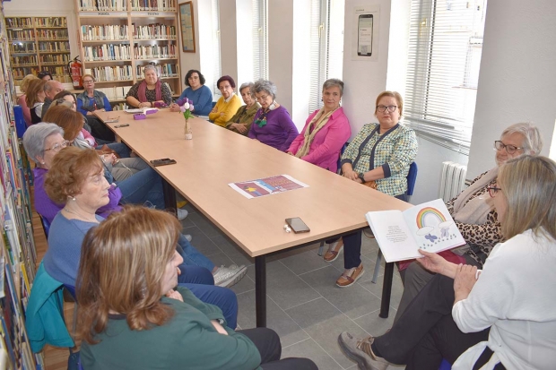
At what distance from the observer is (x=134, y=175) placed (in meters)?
3.74

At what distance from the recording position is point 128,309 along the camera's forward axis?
1123mm

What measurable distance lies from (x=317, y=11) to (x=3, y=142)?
12.6ft

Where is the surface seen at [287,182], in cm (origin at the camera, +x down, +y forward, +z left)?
(-2, 296, -6)

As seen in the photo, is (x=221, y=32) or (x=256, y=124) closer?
(x=256, y=124)

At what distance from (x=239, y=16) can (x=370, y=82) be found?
3175 millimetres

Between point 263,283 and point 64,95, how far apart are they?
3.60 meters

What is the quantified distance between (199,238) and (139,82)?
12.1 ft

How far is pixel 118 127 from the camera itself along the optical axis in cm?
496

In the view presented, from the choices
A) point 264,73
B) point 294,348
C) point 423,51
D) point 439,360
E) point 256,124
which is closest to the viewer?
point 439,360

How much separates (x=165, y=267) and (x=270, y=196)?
1551 mm

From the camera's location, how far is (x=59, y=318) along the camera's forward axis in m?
1.71

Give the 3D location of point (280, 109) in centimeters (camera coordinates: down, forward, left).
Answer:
(-79, 466, -2)

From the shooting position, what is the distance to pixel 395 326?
6.57 feet

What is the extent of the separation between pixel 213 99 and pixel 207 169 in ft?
16.2

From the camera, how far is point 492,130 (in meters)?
3.04

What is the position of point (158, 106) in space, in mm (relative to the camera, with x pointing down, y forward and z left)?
(-1148, 6441, 1742)

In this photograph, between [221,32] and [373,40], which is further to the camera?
[221,32]

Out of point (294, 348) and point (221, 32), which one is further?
point (221, 32)

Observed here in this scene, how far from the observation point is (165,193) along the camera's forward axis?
3.70m

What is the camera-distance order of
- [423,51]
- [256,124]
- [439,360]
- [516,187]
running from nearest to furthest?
[516,187]
[439,360]
[423,51]
[256,124]

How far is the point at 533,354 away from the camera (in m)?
1.48

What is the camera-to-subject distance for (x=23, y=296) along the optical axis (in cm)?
184
